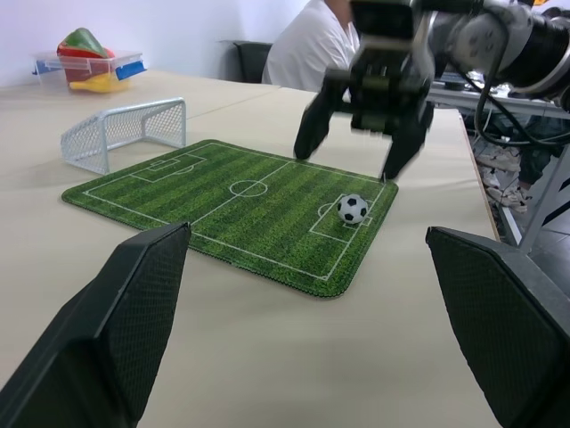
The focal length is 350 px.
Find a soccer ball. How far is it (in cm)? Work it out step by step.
Location: (353, 209)
Endpoints: (341, 198), (363, 220)
Size in pixels = √((363 − 341)² + (220 − 198)²) = 31 px
Real size ≈ 2.4 cm
Depth = focal length × real size ÷ size in pixels = 350 × 2.4 ÷ 31 = 27.1 cm
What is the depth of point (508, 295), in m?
0.07
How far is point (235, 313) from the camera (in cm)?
18.2
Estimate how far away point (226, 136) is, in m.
0.46
